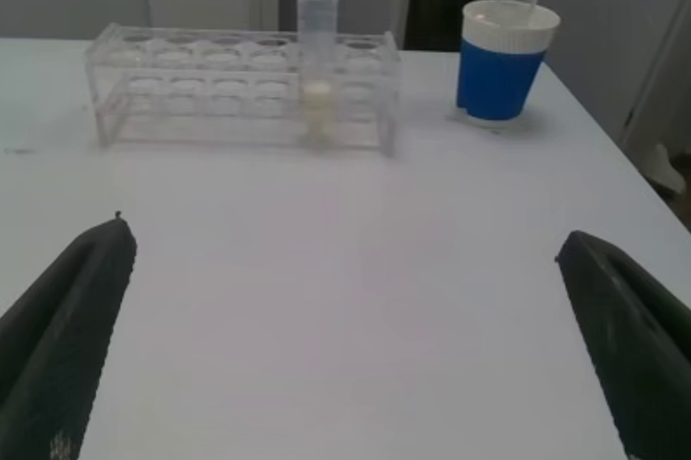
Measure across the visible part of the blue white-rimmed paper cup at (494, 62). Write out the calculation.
Actual size ≈ 6.2 cm
Opposite edges: (461, 60), (538, 66)
Size in the image = √((538 - 461)² + (66 - 60)²) = 77 px
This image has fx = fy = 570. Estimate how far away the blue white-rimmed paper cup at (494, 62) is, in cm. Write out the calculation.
Distance from the camera = focal length · actual size / size in the image = 570 · 6.2 / 77 = 45.9 cm
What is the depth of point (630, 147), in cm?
159.0
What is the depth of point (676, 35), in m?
1.369
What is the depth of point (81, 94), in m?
0.528
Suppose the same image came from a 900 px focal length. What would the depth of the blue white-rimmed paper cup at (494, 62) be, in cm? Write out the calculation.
Distance from the camera = focal length · actual size / size in the image = 900 · 6.2 / 77 = 72.5 cm
